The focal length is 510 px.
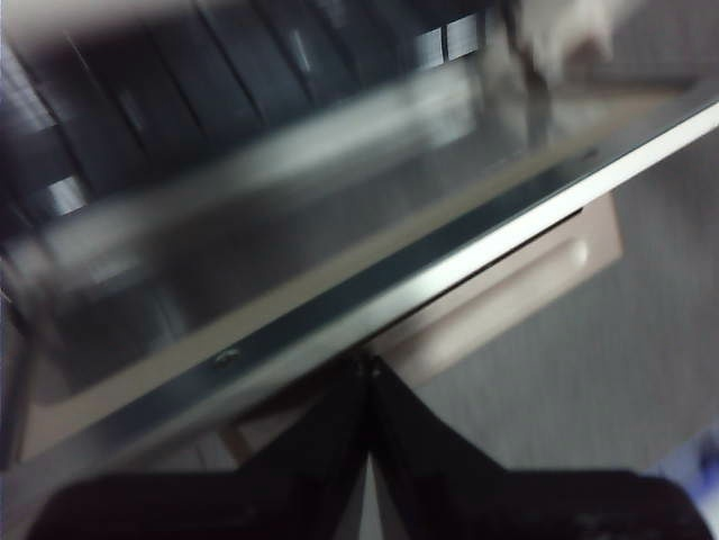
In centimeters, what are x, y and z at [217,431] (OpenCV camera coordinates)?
(-3.5, 3.7, 11.9)

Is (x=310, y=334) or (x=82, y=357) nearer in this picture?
(x=310, y=334)

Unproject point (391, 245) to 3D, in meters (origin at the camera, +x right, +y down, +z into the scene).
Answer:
(0.007, -0.007, 0.142)

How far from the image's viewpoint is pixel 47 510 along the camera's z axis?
54mm

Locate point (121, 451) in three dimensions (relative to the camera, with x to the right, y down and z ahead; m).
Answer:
(-0.053, 0.039, 0.110)

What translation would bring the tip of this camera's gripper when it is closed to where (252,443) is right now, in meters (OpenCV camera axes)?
(-0.030, 0.014, 0.006)

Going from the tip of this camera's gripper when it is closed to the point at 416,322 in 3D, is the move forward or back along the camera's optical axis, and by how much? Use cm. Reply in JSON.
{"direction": "forward", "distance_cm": 3.1}

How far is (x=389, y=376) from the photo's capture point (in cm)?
11.6

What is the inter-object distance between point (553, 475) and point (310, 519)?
3.1cm

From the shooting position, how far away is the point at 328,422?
0.310 feet

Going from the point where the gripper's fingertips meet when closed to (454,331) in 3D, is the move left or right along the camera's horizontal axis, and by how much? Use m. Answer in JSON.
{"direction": "right", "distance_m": 0.027}

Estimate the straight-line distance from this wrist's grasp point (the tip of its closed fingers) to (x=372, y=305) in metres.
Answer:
0.021

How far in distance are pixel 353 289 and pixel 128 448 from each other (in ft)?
0.202

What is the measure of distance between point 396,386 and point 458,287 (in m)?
0.055

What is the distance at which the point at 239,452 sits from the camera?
0.130 m

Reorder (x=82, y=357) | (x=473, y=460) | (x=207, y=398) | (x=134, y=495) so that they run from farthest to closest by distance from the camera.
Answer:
(x=82, y=357)
(x=207, y=398)
(x=473, y=460)
(x=134, y=495)

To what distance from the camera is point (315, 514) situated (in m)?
0.068

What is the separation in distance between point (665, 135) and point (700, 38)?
333mm

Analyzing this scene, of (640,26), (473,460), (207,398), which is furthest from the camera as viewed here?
(640,26)

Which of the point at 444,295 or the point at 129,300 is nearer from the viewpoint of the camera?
the point at 444,295

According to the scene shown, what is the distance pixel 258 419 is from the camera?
126 millimetres

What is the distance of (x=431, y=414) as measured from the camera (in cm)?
9.8

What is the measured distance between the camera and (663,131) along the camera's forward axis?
0.139 m

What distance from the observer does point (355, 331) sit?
12.7cm

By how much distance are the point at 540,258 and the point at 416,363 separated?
55mm

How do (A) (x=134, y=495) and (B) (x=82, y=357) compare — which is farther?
(B) (x=82, y=357)

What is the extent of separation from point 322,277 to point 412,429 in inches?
2.42
